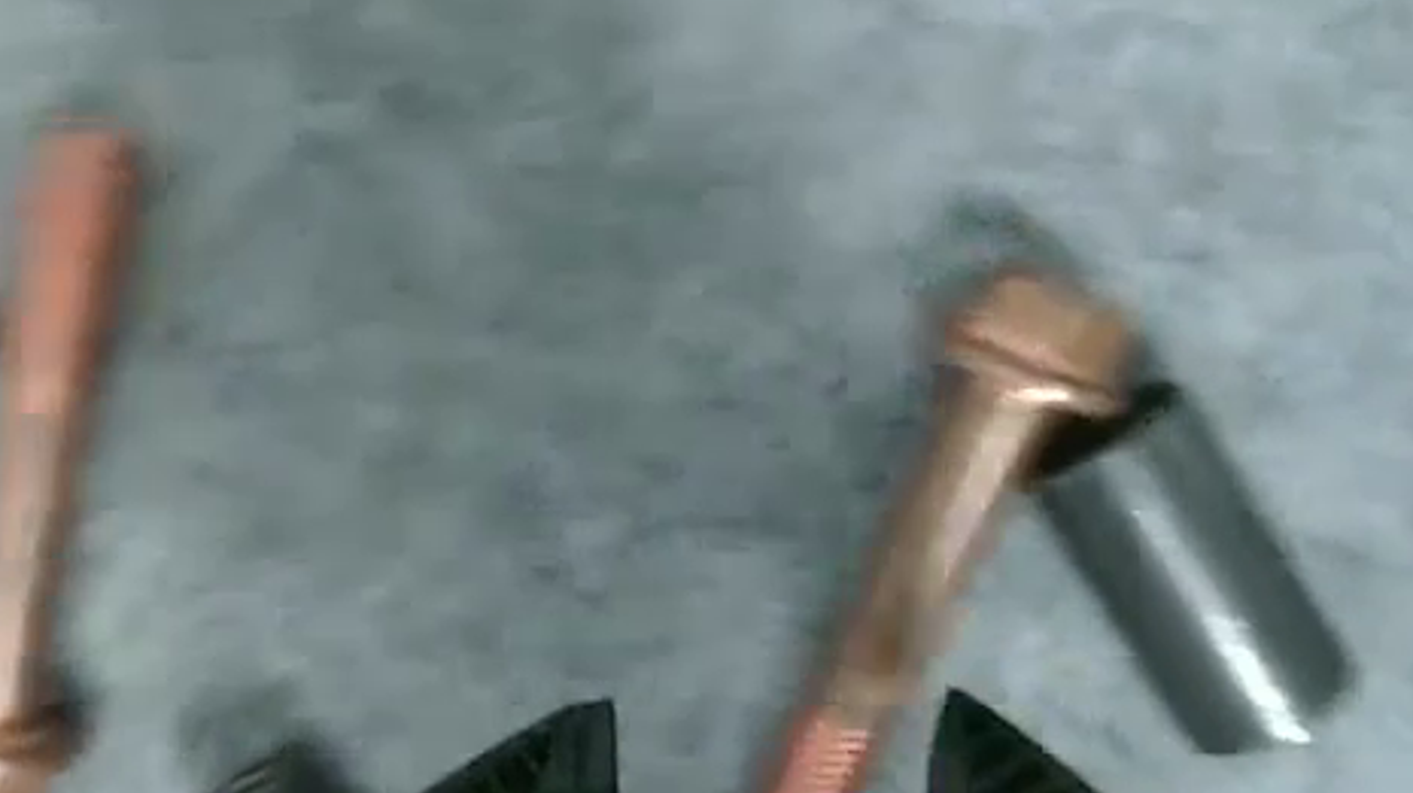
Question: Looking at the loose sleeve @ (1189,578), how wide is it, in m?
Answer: The span of the loose sleeve @ (1189,578) from edge to edge is 0.017 meters.

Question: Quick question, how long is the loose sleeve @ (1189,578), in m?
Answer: The overall length of the loose sleeve @ (1189,578) works out to 0.035 meters.

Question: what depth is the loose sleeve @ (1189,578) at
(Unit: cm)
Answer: From the lens, the loose sleeve @ (1189,578) is about 12.9 centimeters away.

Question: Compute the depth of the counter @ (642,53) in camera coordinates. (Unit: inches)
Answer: From the viewpoint of this photo, the counter @ (642,53) is 5.5 inches away.

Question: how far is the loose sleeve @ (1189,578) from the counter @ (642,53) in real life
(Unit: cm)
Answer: The direct distance between the counter @ (642,53) and the loose sleeve @ (1189,578) works out to 7.5 centimeters.

